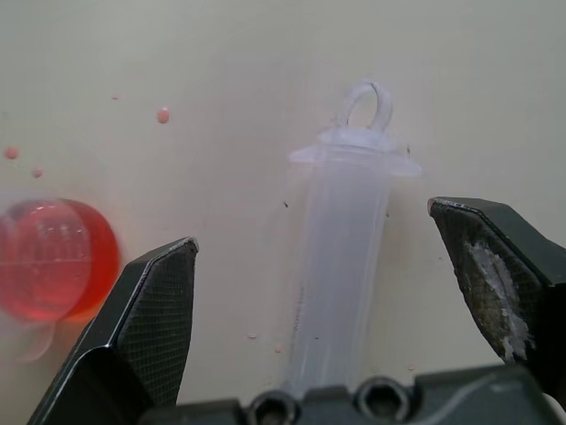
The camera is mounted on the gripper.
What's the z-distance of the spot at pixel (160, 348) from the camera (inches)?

approximately 2.8 inches

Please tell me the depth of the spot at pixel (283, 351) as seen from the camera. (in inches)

approximately 6.1 inches

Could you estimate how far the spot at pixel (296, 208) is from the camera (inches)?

approximately 6.2 inches

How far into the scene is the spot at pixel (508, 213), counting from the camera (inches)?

approximately 3.0 inches

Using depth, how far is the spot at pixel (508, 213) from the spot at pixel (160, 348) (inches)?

approximately 3.1 inches

